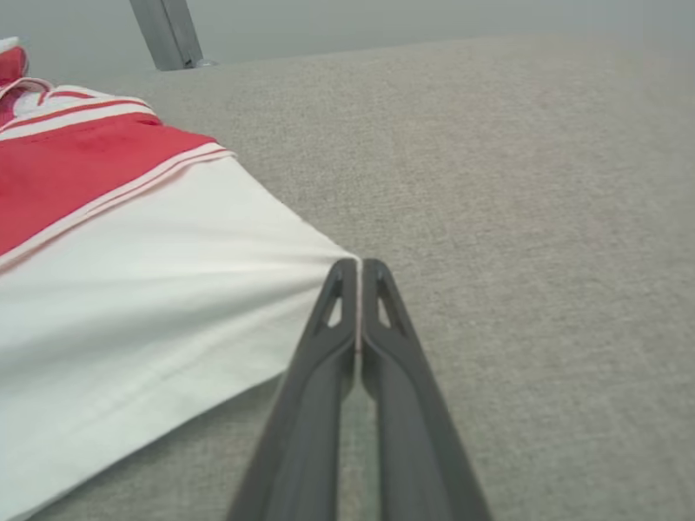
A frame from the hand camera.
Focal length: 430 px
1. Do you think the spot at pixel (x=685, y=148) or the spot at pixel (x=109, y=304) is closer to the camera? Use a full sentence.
In the depth comparison of the spot at pixel (x=685, y=148) and the spot at pixel (x=109, y=304), the closer one is the spot at pixel (x=109, y=304).
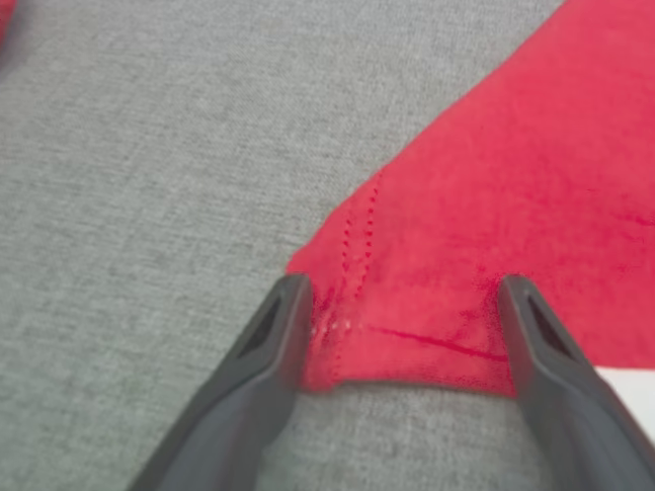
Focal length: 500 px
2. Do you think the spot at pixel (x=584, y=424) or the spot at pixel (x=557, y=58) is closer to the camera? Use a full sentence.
In the depth comparison of the spot at pixel (x=584, y=424) and the spot at pixel (x=557, y=58), the closer one is the spot at pixel (x=584, y=424).
